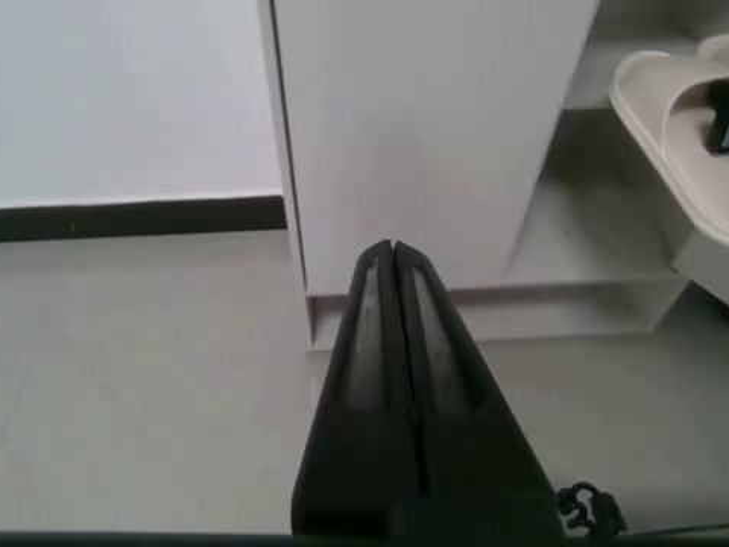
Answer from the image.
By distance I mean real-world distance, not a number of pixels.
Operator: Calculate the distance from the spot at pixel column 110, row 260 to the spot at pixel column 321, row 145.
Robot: It's about 46.4 cm.
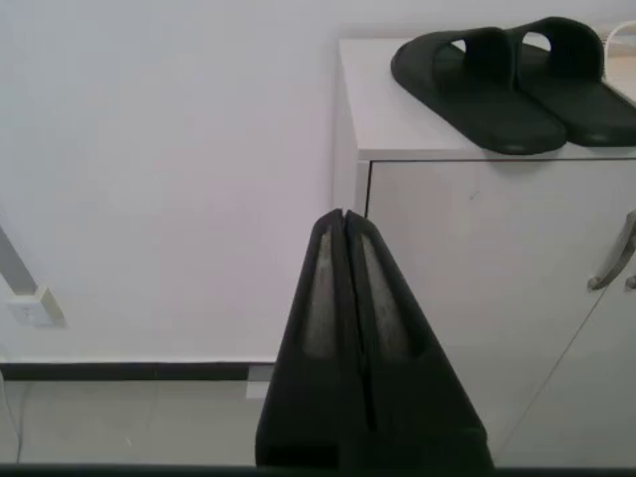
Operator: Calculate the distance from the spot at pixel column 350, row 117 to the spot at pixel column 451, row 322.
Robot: It's about 21.1 cm.
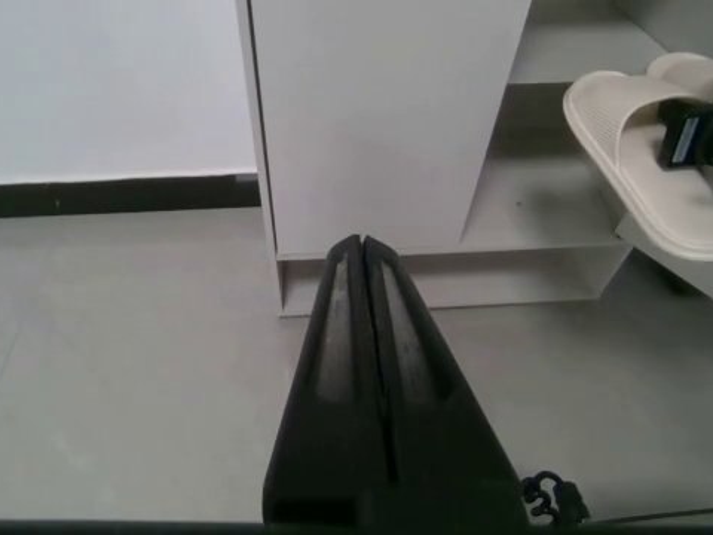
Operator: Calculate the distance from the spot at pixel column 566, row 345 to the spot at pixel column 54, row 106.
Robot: It's about 76.4 cm.
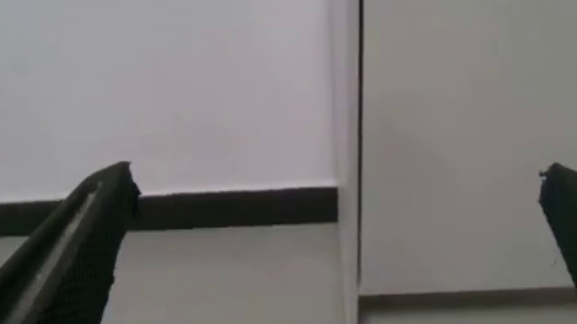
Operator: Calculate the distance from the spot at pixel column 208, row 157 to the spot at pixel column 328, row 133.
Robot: It's about 15.9 cm.
